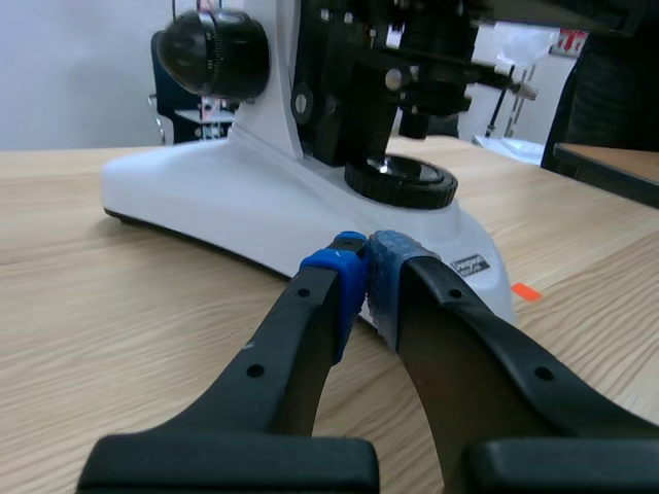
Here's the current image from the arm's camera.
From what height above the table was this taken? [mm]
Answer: About 149 millimetres.
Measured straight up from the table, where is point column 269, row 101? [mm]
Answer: About 102 millimetres.
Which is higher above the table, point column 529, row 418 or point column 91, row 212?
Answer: Point column 529, row 418.
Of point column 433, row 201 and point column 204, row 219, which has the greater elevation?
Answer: Point column 433, row 201.
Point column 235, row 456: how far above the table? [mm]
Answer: About 107 millimetres.
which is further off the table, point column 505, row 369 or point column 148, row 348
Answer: Point column 505, row 369.
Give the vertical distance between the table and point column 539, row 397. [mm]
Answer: About 105 millimetres.
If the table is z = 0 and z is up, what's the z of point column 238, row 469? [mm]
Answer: About 107 millimetres.
